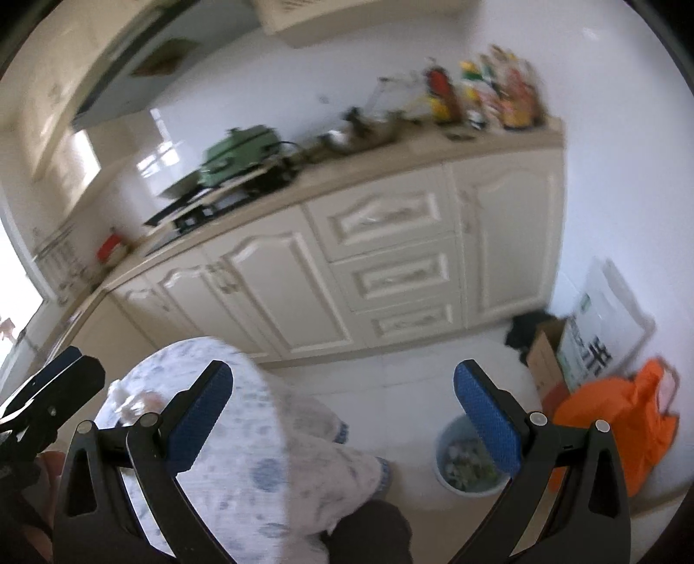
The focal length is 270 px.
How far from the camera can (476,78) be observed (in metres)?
0.564

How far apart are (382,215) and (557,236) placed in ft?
2.110

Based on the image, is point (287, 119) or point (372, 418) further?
point (287, 119)

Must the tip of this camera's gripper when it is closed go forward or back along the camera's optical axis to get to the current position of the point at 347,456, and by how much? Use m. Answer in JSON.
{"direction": "forward", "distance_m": 0.186}

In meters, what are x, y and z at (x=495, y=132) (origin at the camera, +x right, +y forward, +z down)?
(0.457, 0.604, -0.453)

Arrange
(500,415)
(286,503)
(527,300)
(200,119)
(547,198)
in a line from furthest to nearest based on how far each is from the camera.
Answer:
(200,119) > (527,300) > (547,198) > (286,503) > (500,415)

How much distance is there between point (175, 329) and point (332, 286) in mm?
893

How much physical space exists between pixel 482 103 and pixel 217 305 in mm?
1212

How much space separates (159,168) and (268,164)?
37.12 inches

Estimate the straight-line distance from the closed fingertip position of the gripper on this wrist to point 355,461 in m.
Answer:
0.285

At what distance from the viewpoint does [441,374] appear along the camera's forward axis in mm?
980

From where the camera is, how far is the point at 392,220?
738 mm

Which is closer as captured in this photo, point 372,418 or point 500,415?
point 500,415

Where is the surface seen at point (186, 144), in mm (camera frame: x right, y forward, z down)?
(-822, 1109, -750)

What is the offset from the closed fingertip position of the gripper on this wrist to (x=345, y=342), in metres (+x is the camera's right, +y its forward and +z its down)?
(0.018, 0.975, 0.204)

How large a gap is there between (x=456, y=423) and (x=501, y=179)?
681 millimetres

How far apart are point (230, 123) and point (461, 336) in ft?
4.803

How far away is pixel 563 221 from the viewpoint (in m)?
0.663

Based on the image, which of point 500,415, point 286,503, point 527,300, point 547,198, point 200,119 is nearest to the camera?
point 500,415

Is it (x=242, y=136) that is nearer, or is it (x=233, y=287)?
(x=242, y=136)

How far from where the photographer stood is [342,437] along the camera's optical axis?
1.712ft

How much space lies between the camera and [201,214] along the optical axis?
892 millimetres

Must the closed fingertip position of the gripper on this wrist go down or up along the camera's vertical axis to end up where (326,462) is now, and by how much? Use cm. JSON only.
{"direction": "down", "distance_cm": 17.6}

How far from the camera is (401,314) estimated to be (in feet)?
3.192

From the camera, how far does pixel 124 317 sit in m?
1.139

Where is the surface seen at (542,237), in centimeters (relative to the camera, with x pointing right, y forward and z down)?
(68.8, 71.4, -16.3)

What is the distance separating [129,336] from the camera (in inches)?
45.23
